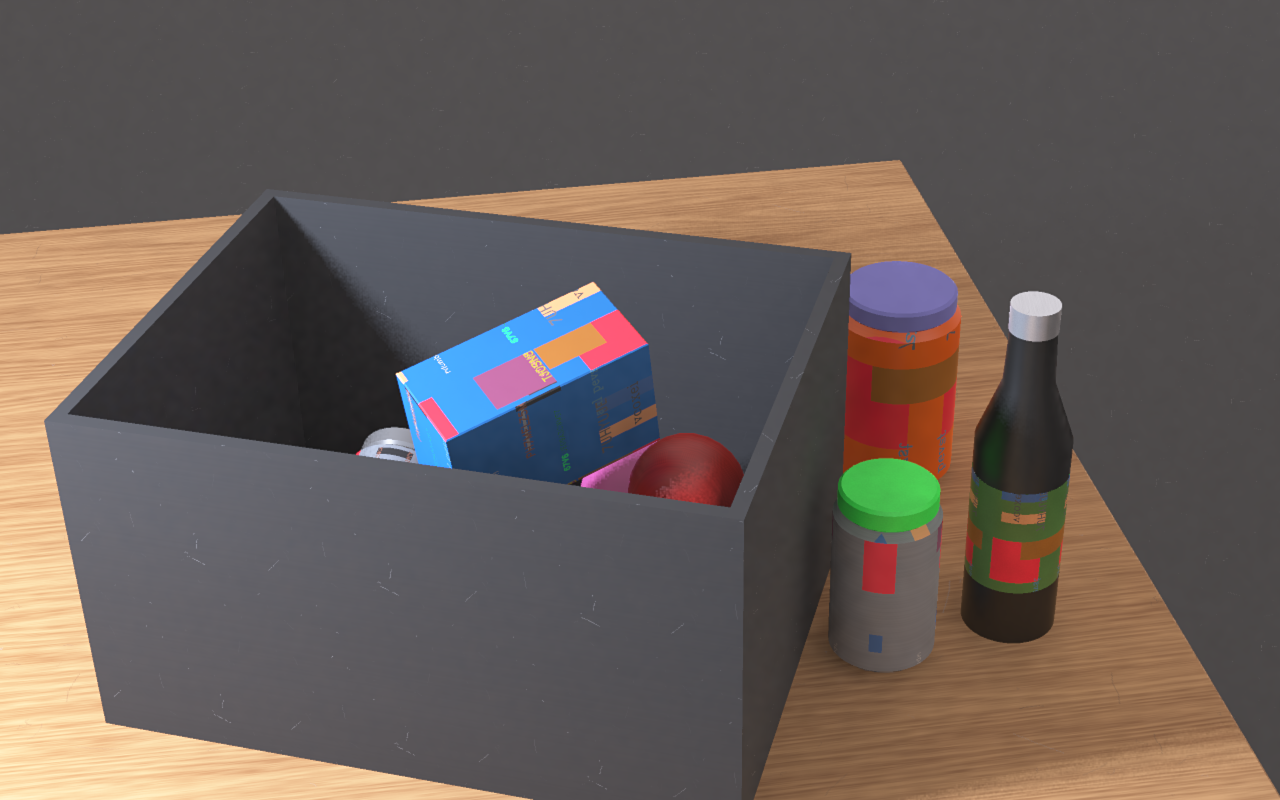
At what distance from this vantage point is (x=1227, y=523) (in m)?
2.715

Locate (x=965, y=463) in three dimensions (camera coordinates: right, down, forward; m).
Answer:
(0.235, 0.046, 1.490)

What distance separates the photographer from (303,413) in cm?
147.5

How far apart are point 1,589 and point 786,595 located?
54.1cm

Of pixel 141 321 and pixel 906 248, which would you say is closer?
pixel 141 321

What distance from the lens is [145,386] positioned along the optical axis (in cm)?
124.2

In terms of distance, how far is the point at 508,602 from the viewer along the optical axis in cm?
112.7

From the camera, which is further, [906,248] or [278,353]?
[906,248]

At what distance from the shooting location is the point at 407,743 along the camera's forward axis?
3.953 ft

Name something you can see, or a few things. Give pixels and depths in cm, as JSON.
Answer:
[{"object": "bottle", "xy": [1019, 485], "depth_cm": 125.1}]

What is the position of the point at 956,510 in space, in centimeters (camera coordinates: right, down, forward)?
(22.1, 7.7, 144.0)

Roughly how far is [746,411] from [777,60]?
278.9cm

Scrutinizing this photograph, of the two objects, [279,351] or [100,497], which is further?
[279,351]

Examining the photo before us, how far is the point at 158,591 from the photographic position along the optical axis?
1.195 metres

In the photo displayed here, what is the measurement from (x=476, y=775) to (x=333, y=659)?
108mm

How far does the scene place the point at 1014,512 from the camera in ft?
4.139

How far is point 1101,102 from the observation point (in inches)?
152.31

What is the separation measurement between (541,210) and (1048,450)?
721 millimetres
